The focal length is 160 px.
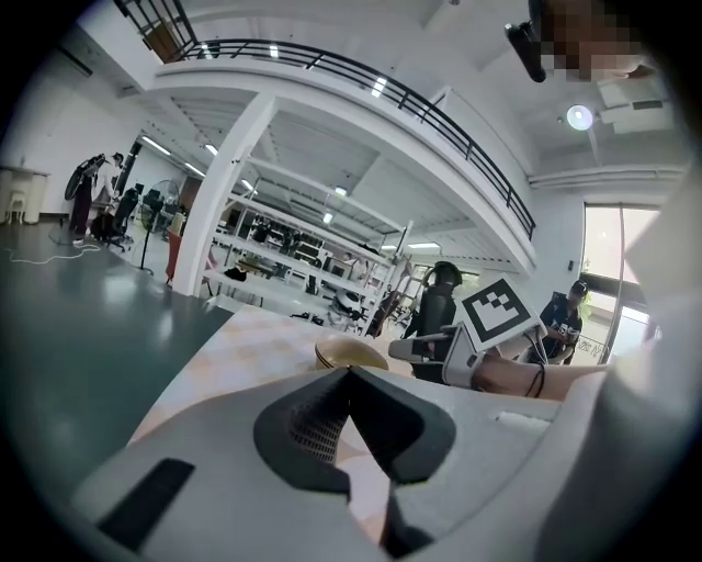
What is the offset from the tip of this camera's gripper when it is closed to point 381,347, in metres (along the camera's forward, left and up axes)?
(0.345, -0.088, -0.131)

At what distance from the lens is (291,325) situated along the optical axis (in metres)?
0.376

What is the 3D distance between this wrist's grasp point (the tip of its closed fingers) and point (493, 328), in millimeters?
123

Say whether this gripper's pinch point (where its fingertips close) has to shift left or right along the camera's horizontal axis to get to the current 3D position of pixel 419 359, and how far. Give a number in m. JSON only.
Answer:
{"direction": "right", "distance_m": 0.079}

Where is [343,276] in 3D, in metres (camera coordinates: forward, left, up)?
(2.453, 0.057, 0.108)

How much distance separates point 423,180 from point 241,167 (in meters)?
2.120

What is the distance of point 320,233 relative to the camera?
1.615 meters

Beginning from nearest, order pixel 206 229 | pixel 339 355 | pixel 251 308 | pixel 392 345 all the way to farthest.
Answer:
pixel 392 345, pixel 339 355, pixel 251 308, pixel 206 229

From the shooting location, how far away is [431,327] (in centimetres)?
84.4

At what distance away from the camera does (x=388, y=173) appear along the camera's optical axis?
233.8cm

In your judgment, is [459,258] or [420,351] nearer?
[420,351]

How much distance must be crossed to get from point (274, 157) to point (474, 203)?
12.326 ft

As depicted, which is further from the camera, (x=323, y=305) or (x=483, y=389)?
(x=323, y=305)

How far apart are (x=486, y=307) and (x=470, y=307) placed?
1.7 cm

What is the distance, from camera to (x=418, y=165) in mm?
1595

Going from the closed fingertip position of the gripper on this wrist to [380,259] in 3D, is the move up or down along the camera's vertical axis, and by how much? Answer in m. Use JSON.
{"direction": "up", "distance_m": 0.314}

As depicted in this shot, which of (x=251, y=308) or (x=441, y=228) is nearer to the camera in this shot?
(x=251, y=308)

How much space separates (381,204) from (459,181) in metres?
1.984

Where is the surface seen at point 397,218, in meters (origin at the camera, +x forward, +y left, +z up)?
(3.886, -1.241, 1.604)

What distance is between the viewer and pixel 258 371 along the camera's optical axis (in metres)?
0.198

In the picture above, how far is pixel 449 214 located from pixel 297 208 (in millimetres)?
4484

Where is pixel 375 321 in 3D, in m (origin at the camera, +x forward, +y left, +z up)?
(2.463, -0.424, -0.573)

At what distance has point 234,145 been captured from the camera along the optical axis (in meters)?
1.136

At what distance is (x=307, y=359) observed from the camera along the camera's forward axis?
10.82 inches

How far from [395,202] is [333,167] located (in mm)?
1400

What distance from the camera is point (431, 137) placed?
1.429 m

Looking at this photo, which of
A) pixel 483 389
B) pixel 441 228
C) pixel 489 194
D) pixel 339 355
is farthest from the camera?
pixel 441 228
